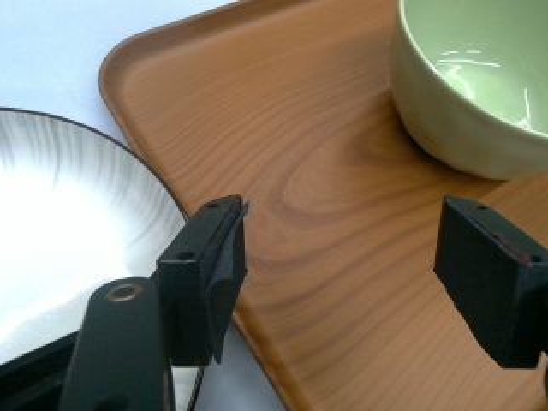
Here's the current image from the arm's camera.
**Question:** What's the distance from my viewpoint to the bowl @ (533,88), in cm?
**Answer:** 20.1 cm from the camera.

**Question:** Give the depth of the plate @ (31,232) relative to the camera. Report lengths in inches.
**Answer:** The camera is 6.5 in from the plate @ (31,232).

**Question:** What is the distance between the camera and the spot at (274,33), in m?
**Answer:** I'd say 0.231 m.

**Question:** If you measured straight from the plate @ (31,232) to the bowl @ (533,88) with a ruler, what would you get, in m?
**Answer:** It comes to 0.266 m.

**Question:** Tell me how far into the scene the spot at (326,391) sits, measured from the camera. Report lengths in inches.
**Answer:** Depth: 5.8 in.

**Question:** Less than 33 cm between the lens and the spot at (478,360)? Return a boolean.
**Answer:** True

